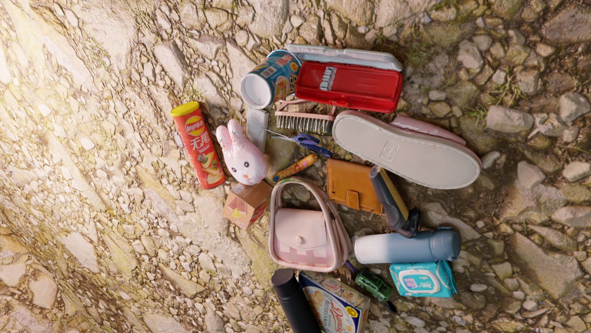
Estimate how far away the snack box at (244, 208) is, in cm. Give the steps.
Edges: (263, 180), (234, 223)
Real size across the view ~ 13.0 cm
Apparent size = sqrt((263 - 234)**2 + (223 - 180)**2) = 52 px
Focal length ~ 420 px
Distance = focal length * real size / apparent size = 420 * 13.0 / 52 = 105.0 cm
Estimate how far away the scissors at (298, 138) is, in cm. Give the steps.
Edges: (263, 129), (332, 154)
Real size across the view ~ 15.5 cm
Apparent size = sqrt((332 - 263)**2 + (154 - 129)**2) = 73 px
Distance = focal length * real size / apparent size = 420 * 15.5 / 73 = 89.2 cm
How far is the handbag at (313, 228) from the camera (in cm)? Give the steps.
Edges: (301, 177), (301, 270)
Real size across the view ~ 21.8 cm
Apparent size = 270 - 177 = 93 px
Distance = focal length * real size / apparent size = 420 * 21.8 / 93 = 98.5 cm
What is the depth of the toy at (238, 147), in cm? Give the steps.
Edges: (218, 126), (260, 181)
Real size across the view ~ 16.1 cm
Apparent size = sqrt((260 - 218)**2 + (181 - 126)**2) = 69 px
Distance = focal length * real size / apparent size = 420 * 16.1 / 69 = 98.0 cm
